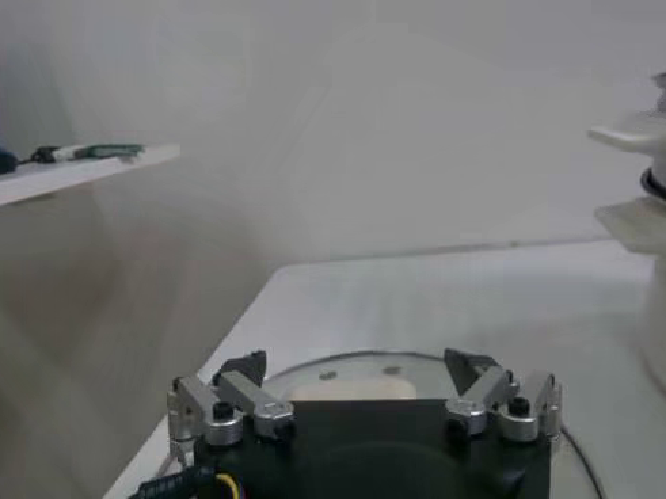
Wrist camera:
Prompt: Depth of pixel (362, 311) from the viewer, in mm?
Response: 525 mm.

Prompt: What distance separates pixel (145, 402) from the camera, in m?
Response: 0.876 m.

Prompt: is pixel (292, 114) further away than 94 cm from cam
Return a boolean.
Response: False

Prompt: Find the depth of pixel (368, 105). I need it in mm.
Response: 633 mm.

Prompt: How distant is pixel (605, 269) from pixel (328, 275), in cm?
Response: 35.1 cm.

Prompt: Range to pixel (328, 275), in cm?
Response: 64.6 cm.

